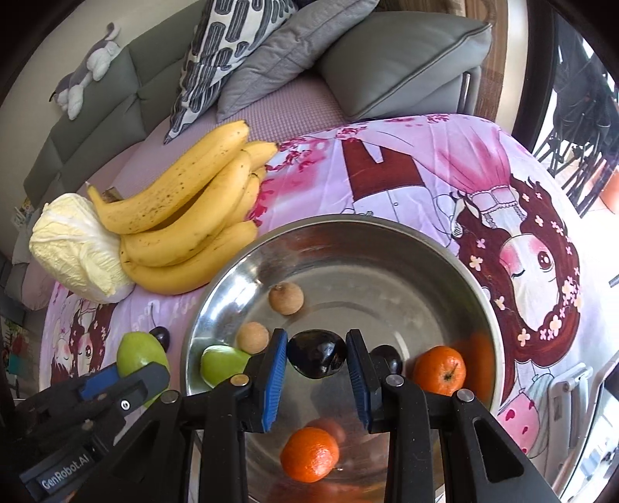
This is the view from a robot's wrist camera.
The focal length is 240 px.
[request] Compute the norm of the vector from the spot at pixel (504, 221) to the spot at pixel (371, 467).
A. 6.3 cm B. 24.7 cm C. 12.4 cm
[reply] B. 24.7 cm
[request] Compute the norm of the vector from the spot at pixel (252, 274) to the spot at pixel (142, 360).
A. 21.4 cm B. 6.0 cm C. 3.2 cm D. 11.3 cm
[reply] D. 11.3 cm
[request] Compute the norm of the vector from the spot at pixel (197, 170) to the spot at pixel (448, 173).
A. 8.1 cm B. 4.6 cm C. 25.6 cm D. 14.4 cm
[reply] C. 25.6 cm
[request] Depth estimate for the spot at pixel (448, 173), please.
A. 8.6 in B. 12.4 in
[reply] A. 8.6 in
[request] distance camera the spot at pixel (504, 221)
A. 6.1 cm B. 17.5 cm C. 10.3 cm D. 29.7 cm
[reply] B. 17.5 cm
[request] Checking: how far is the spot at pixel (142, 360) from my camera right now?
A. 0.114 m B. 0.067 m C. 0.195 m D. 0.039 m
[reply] A. 0.114 m
